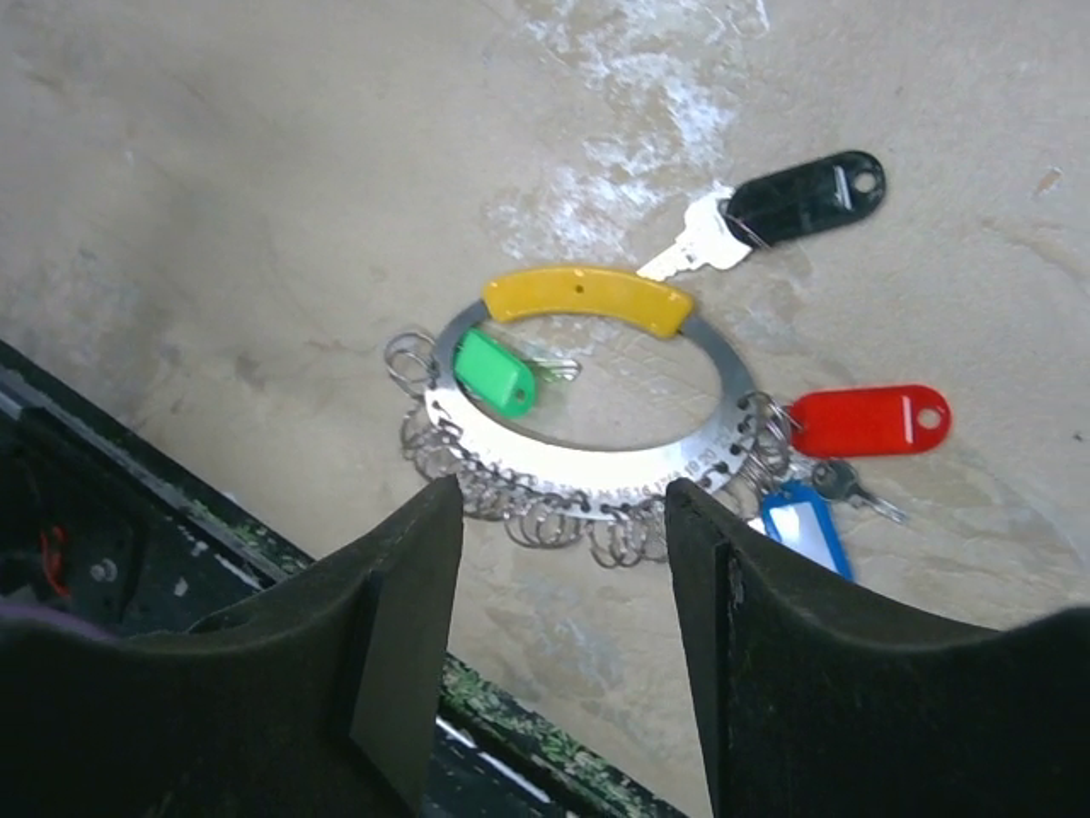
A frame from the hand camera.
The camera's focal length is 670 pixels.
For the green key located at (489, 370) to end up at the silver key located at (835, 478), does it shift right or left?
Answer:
right
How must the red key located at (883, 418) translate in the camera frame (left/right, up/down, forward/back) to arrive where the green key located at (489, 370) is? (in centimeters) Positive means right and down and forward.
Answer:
[-12.9, -1.8, +5.1]
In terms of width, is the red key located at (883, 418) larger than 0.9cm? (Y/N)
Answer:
Y
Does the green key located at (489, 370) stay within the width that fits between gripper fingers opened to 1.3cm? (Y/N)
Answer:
N
